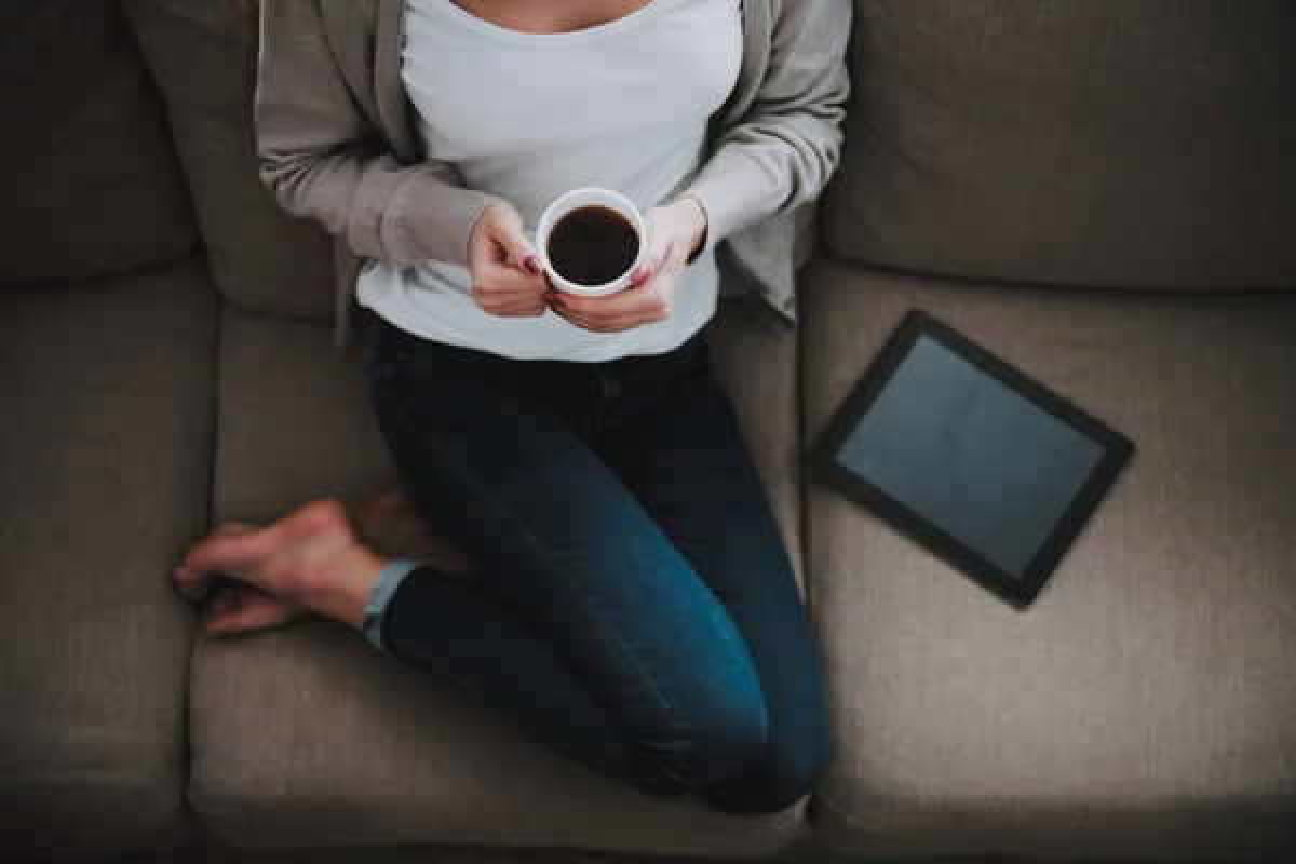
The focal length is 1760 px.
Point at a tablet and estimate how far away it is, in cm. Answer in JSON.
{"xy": [970, 459], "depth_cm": 166.5}
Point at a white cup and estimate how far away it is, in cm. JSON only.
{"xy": [579, 204], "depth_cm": 131.1}
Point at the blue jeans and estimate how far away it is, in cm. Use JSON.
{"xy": [603, 571], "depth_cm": 149.6}
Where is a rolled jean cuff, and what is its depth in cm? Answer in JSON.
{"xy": [383, 599], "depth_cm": 154.1}
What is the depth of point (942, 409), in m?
1.683
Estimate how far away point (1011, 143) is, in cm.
160.5
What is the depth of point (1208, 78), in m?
1.549
